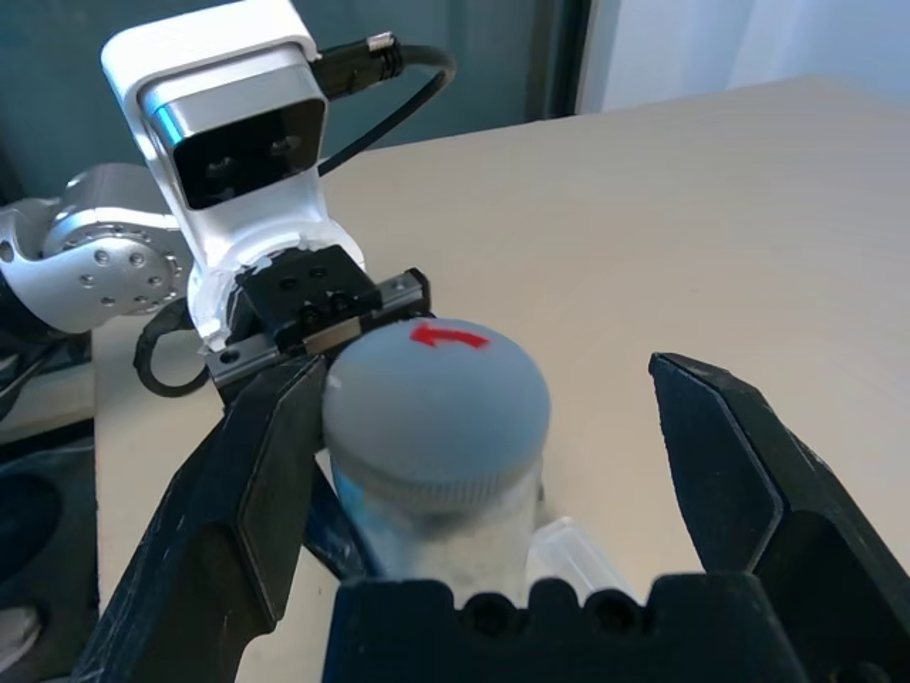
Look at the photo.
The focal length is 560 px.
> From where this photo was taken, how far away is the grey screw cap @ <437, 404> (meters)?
0.128 meters
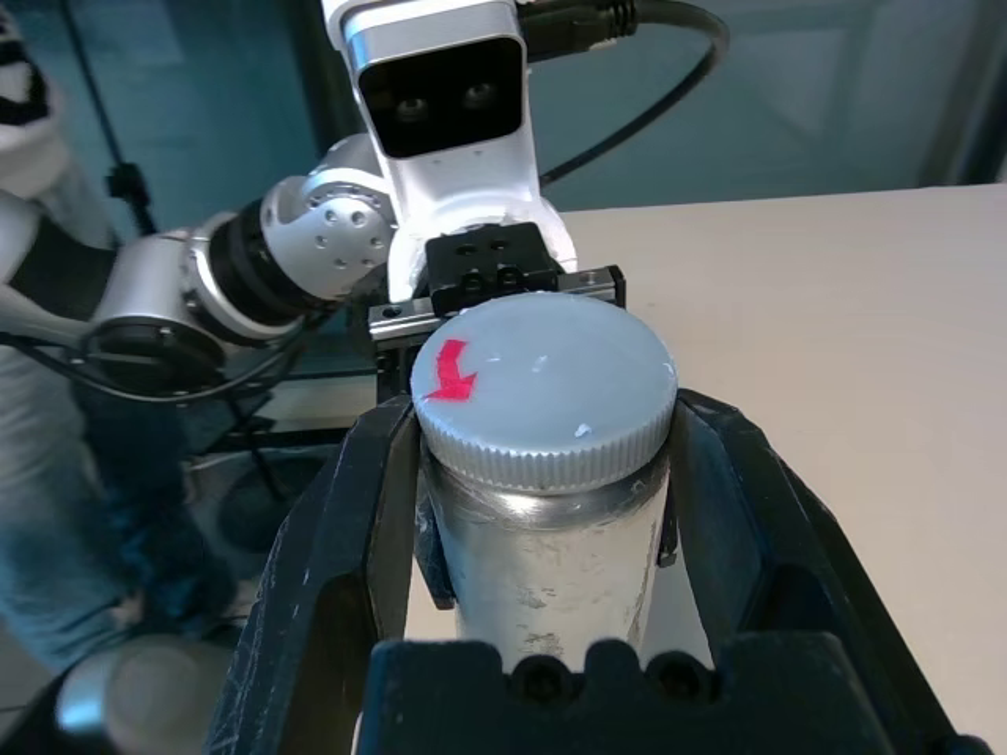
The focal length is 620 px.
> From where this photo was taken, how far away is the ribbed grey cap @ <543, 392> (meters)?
0.113 meters
